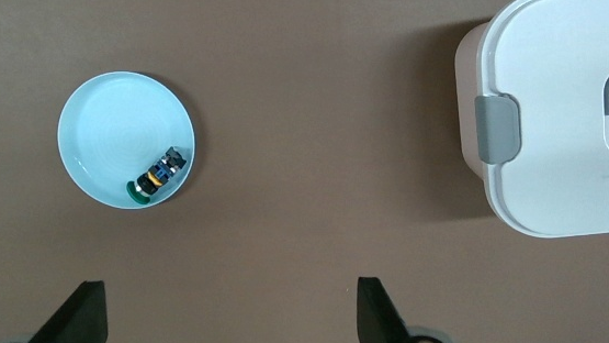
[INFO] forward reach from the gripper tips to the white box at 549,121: 9.1 in
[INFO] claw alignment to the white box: right 10.9 in, up 1.8 in
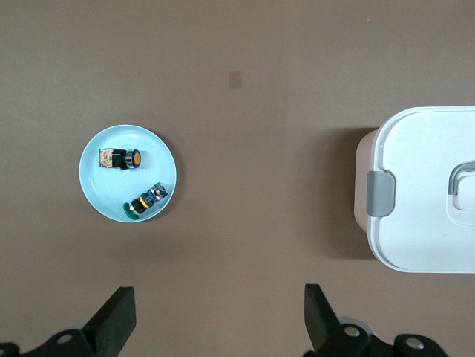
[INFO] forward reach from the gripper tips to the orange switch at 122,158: 14.5 in
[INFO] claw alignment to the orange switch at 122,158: left 8.0 in, up 2.8 in
